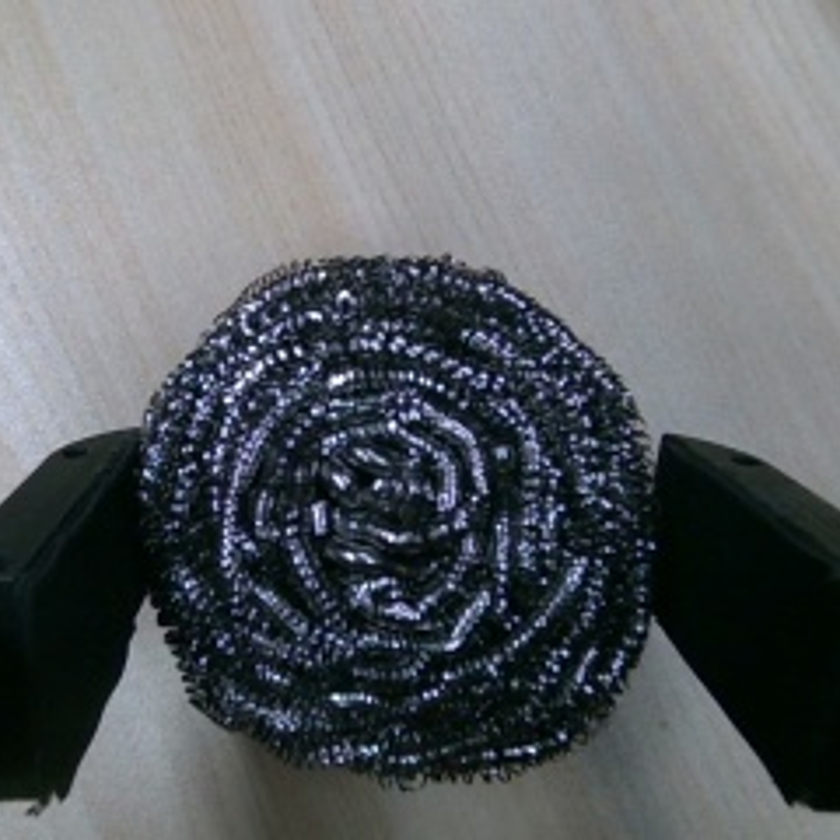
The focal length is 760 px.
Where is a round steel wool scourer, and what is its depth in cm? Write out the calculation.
Location: (397, 463)
Endpoints: (397, 260), (397, 782)
Span in pixels = 782 - 260 = 522 px
Real span ~ 5.6 cm
Depth = focal length * real span / span in pixels = 760 * 5.6 / 522 = 8.2 cm
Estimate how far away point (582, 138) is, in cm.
11.8
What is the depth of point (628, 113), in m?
0.118
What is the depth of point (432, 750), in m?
0.079
